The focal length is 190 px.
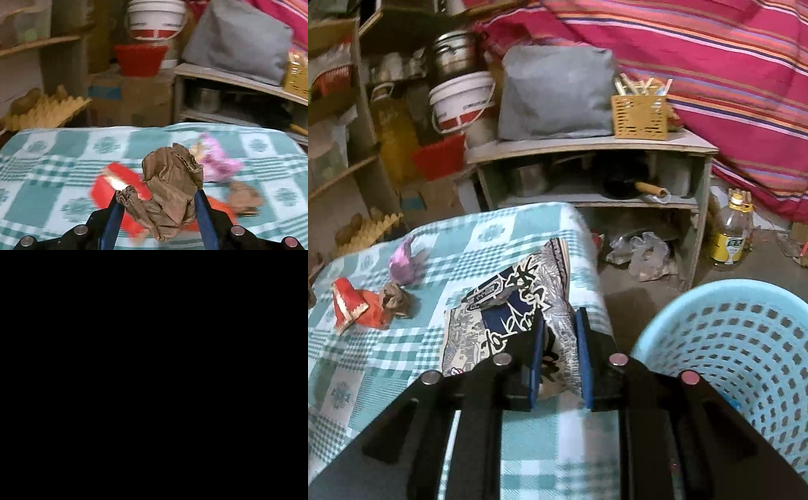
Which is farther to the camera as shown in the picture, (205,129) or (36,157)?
(205,129)

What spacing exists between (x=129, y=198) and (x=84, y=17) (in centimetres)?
71.4

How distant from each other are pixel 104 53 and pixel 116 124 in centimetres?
37.3

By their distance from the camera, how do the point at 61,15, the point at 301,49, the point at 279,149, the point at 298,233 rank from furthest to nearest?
the point at 301,49
the point at 61,15
the point at 279,149
the point at 298,233

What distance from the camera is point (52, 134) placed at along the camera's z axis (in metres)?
0.375

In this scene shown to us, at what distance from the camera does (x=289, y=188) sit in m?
0.249

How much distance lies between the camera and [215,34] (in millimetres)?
753

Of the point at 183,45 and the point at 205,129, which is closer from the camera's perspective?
the point at 205,129

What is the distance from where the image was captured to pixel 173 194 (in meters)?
0.110

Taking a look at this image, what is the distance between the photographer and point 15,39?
41.4 cm

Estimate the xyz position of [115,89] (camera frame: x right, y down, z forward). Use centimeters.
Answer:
(-14.8, -13.9, 70.9)

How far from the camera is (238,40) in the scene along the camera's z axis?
68.4cm

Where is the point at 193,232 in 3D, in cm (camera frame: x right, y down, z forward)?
(4.7, 12.7, 19.2)

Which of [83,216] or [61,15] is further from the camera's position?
[61,15]

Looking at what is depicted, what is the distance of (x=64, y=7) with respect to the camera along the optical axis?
57.5 centimetres

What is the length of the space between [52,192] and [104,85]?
1.785 feet

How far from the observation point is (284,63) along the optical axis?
0.635 meters

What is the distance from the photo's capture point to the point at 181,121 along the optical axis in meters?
0.837

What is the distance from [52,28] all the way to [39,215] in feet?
2.364

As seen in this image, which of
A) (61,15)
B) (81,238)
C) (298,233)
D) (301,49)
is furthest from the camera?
(301,49)

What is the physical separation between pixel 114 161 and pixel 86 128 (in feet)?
0.394

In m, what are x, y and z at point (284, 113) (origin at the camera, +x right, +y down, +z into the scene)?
(0.633, -0.079, 0.752)

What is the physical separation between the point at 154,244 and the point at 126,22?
1.012 m
